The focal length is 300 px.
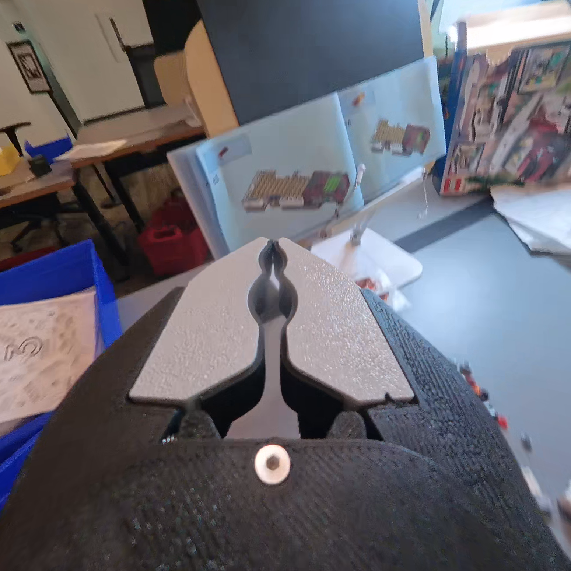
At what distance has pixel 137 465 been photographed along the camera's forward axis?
51 millimetres

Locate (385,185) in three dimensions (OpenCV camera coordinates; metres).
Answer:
(0.125, -0.129, 0.368)

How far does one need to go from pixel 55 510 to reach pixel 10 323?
50.6 cm

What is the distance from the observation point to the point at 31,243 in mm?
2238

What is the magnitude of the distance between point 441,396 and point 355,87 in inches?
13.59

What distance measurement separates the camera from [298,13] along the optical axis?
262mm

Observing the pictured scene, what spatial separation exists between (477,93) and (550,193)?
0.24 meters

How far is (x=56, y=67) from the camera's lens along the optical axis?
4.51 meters

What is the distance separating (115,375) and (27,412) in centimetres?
39.8

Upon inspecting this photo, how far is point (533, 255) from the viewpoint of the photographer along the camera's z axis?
48.6 centimetres

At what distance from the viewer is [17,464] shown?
26.1 cm

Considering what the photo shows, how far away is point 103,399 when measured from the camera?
6.4cm

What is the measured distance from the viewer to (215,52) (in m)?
0.23

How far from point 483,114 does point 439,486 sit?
2.209 feet

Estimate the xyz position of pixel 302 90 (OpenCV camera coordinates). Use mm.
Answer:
(17, -198, 283)

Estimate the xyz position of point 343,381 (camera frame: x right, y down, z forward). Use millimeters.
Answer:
(13, 21, 70)

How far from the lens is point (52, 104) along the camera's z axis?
3377 millimetres

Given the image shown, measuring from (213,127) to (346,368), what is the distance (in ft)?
0.83
